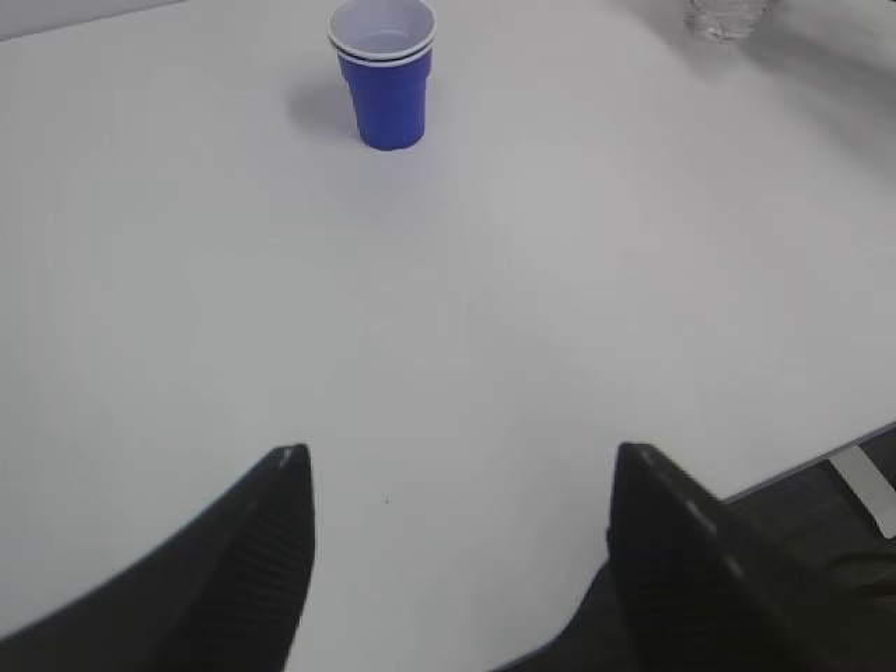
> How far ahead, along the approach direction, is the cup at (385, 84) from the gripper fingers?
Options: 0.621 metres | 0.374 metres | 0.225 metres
0.374 metres
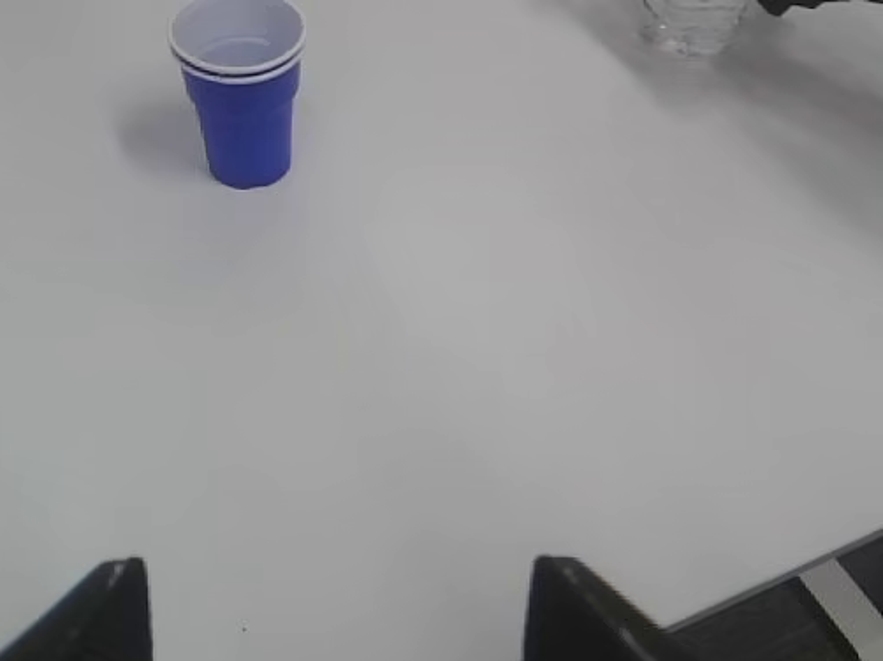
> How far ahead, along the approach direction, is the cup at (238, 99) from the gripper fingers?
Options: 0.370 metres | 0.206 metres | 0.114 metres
0.370 metres
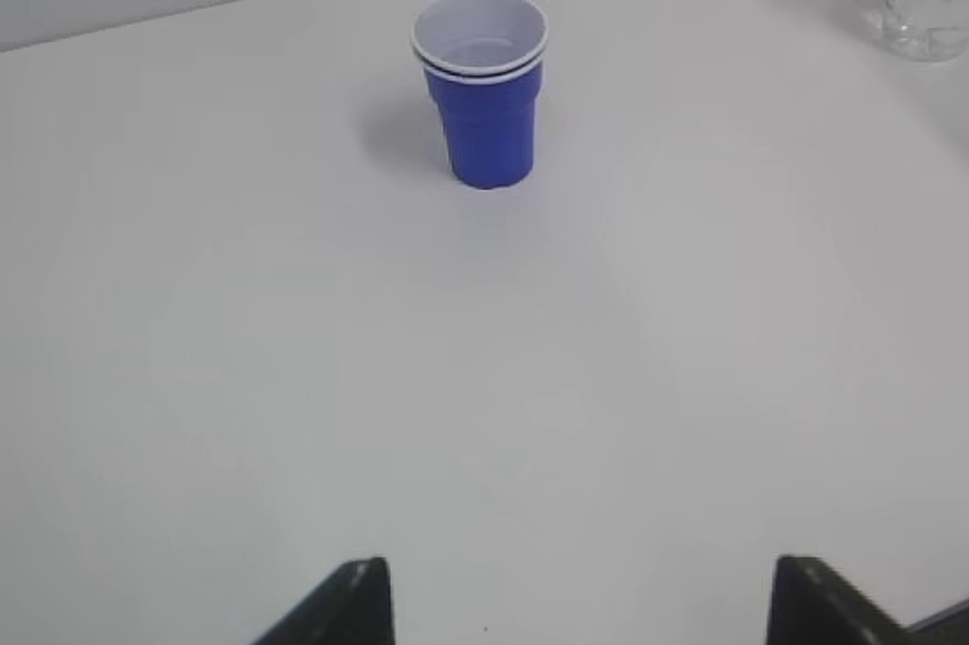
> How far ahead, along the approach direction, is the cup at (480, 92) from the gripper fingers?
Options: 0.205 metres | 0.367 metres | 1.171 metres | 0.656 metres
0.367 metres
